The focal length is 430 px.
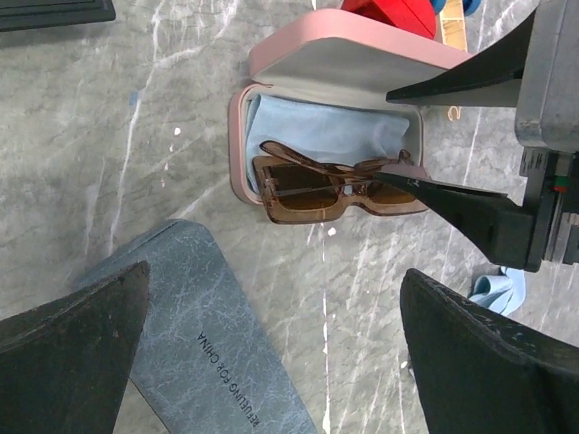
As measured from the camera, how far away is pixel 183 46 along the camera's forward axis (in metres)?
0.236

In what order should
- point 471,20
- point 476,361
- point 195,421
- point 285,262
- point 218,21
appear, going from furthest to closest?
point 471,20
point 285,262
point 218,21
point 195,421
point 476,361

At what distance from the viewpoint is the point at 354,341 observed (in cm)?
32.5

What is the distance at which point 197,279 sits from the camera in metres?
0.211

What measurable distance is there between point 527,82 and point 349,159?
18.8 cm

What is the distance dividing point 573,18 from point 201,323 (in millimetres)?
186

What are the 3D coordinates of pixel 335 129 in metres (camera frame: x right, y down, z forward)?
(0.031, -0.058, 0.290)

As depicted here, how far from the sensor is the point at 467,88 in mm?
199

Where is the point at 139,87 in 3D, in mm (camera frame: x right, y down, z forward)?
(-77, -67, 224)

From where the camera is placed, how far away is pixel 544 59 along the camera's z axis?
10.8cm

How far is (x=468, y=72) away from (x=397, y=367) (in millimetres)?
249

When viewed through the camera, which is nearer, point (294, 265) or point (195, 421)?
point (195, 421)

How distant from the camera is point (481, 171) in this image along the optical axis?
41.4cm

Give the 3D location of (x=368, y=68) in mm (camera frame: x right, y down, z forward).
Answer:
(43, -81, 237)

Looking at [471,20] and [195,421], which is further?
[471,20]

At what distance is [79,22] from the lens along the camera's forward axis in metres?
0.190

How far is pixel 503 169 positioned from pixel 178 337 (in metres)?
0.373

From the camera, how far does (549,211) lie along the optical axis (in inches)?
5.97

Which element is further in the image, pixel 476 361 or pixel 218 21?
pixel 218 21

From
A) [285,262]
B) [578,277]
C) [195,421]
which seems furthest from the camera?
[578,277]

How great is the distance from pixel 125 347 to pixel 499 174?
0.411 m

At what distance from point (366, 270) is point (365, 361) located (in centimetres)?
7.2

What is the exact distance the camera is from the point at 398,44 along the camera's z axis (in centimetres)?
21.4
